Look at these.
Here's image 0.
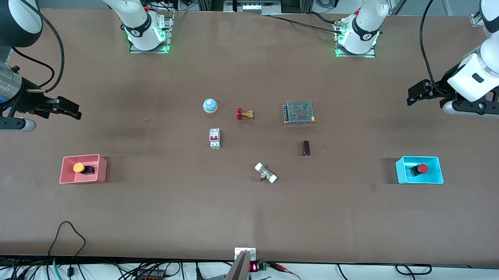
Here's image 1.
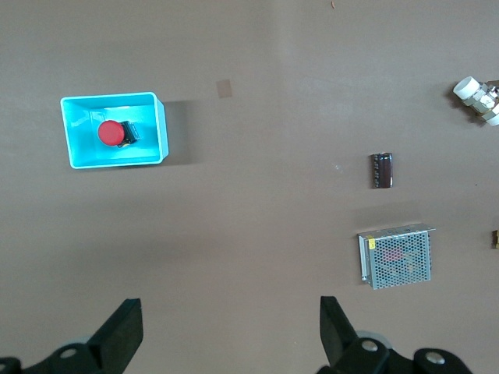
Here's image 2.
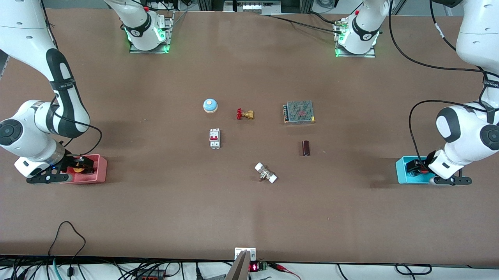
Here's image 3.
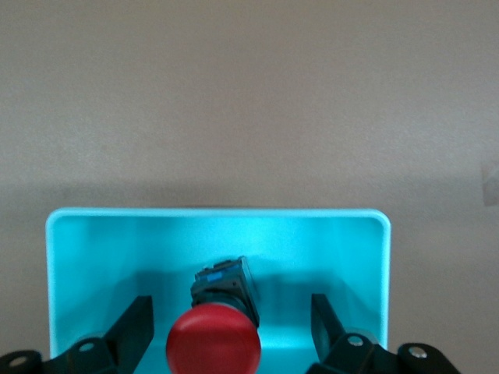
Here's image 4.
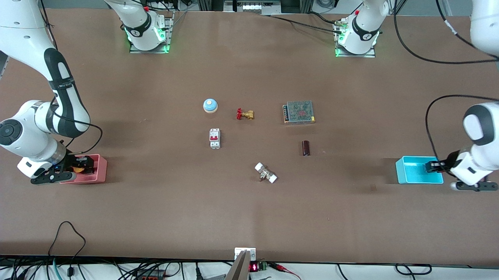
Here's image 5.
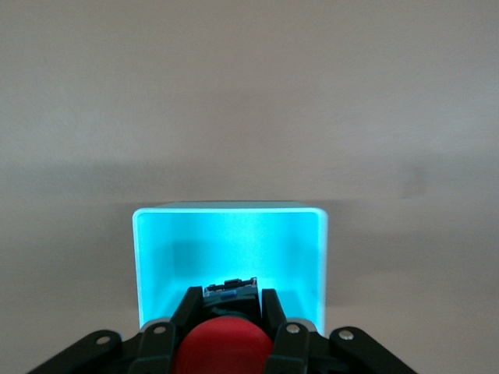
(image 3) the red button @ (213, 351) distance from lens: 4.8 in
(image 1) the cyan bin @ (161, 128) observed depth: 18.9 in
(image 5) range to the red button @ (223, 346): 4.4 in
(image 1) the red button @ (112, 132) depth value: 17.9 in
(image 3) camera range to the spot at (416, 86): 7.3 in
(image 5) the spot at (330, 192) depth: 11.3 in
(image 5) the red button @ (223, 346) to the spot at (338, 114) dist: 9.0 in
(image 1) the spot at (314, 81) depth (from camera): 20.6 in
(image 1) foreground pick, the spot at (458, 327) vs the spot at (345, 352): the spot at (345, 352)
